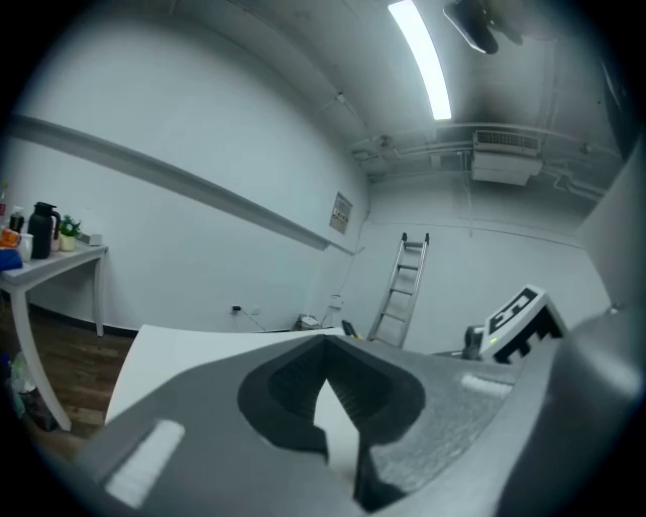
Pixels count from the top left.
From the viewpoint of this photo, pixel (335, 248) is 8 feet away.
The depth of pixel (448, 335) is 5 feet.
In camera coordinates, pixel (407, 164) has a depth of 8 feet.
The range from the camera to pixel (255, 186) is 5 feet.
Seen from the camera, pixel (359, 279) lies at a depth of 9 feet.
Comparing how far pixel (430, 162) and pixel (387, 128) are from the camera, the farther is pixel (430, 162).
